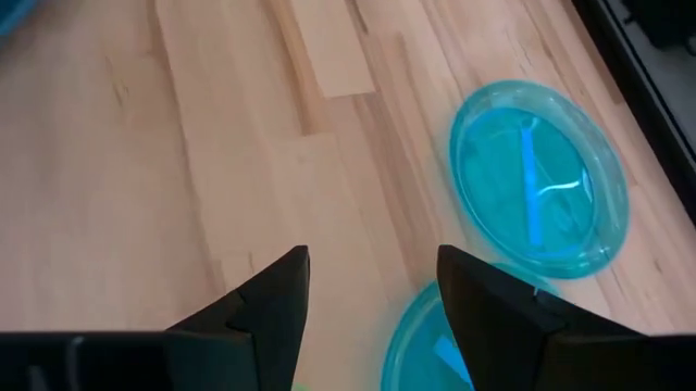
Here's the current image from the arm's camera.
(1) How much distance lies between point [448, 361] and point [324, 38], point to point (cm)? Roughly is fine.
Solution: 24 centimetres
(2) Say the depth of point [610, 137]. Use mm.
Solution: 313 millimetres
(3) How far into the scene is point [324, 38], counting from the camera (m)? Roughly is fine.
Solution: 0.26 metres
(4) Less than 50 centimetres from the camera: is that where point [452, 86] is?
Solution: Yes
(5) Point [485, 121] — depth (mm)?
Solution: 278 millimetres
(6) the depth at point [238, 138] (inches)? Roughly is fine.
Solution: 9 inches
